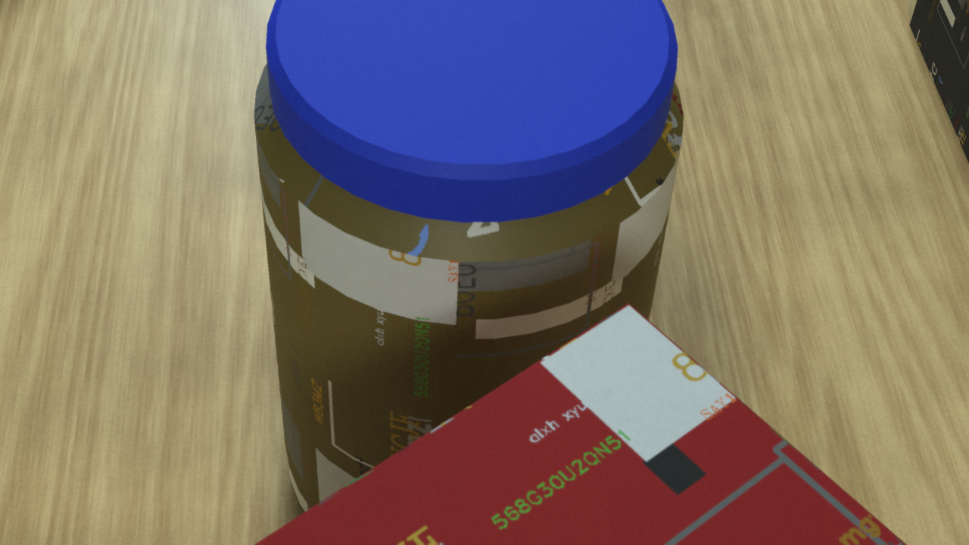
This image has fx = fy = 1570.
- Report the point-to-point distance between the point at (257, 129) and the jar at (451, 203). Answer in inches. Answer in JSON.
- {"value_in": 2.0}
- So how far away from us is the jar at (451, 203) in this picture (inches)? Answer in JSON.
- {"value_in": 11.3}
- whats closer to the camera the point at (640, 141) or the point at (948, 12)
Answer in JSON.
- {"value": "point at (640, 141)"}
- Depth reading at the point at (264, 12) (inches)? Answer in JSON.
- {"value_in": 21.1}
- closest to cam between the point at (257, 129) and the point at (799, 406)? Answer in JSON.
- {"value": "point at (257, 129)"}
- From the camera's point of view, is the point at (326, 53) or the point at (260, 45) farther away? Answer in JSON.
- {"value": "point at (260, 45)"}
